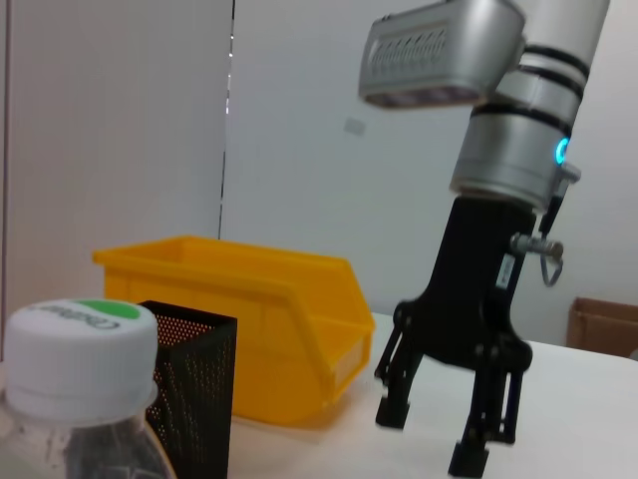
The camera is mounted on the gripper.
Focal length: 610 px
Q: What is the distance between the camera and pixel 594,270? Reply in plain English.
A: It's 96.1 in away.
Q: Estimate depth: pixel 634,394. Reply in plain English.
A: Roughly 24.9 in.
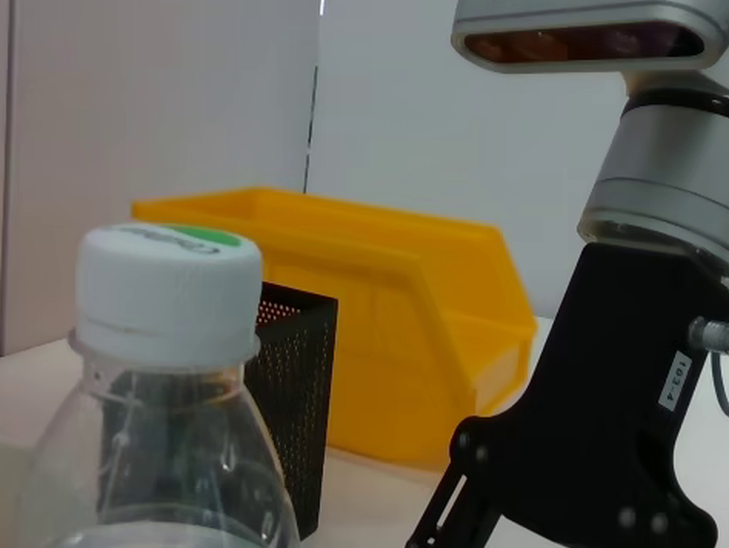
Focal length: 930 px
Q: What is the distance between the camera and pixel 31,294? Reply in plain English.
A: It's 25.2 in away.
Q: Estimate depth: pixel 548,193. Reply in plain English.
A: Roughly 35.1 in.
